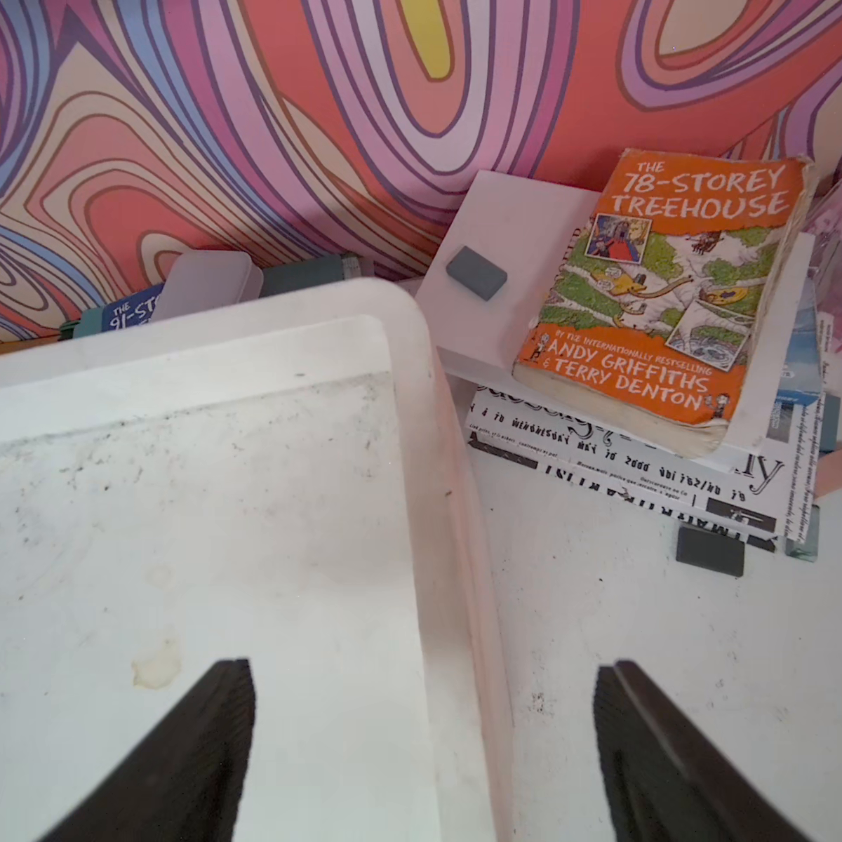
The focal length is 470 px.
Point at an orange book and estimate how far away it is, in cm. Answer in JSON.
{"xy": [645, 335], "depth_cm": 30.5}
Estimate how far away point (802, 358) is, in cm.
35.2
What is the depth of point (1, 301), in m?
0.53
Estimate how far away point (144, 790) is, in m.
0.06
